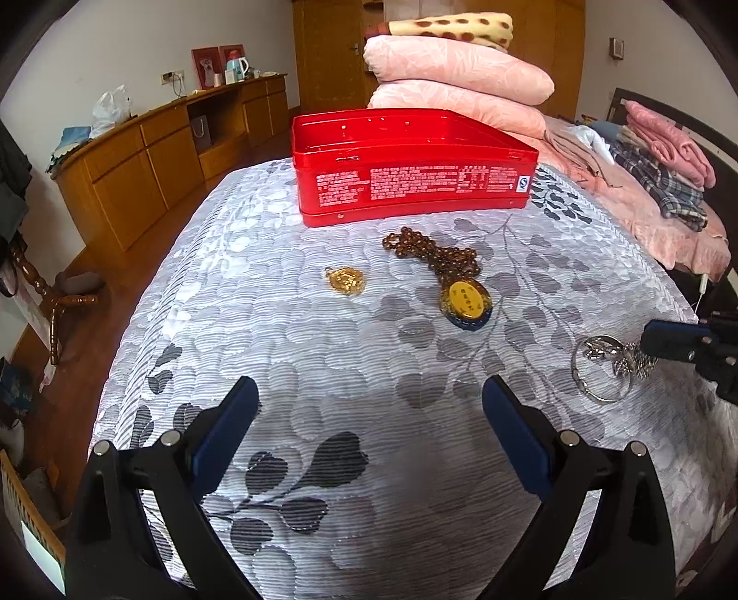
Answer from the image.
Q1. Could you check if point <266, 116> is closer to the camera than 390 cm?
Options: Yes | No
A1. Yes

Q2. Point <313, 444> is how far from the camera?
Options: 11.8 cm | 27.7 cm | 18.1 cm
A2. 11.8 cm

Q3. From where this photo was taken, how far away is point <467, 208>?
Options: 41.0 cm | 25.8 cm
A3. 25.8 cm

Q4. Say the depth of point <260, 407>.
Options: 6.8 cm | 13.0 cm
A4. 13.0 cm

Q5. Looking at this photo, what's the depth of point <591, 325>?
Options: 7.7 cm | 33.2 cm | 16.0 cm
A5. 16.0 cm

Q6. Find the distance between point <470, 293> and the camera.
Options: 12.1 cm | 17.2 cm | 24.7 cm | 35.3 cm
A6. 17.2 cm

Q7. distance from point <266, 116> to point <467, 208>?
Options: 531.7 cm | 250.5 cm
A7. 250.5 cm

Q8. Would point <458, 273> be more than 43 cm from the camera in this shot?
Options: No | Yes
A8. No

